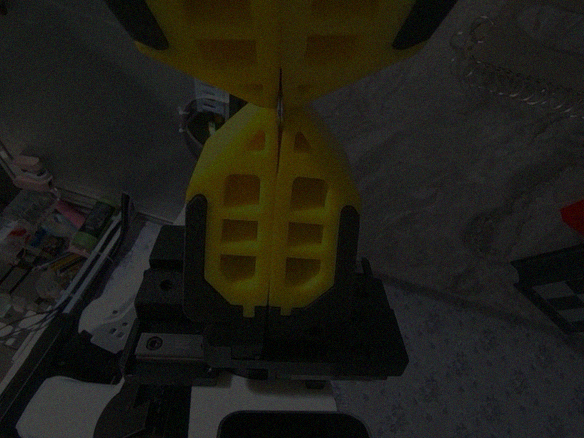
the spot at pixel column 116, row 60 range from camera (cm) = 45.7
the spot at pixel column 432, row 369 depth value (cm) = 66.9
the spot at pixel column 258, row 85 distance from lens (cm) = 8.0
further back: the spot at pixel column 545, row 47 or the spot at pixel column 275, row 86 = spot at pixel column 545, row 47
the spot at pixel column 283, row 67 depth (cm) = 7.0
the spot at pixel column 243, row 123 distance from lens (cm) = 9.7
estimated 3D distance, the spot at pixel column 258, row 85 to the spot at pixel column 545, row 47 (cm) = 35.8
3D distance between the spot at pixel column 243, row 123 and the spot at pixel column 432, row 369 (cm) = 71.0
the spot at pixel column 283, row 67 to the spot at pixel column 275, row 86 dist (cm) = 0.8
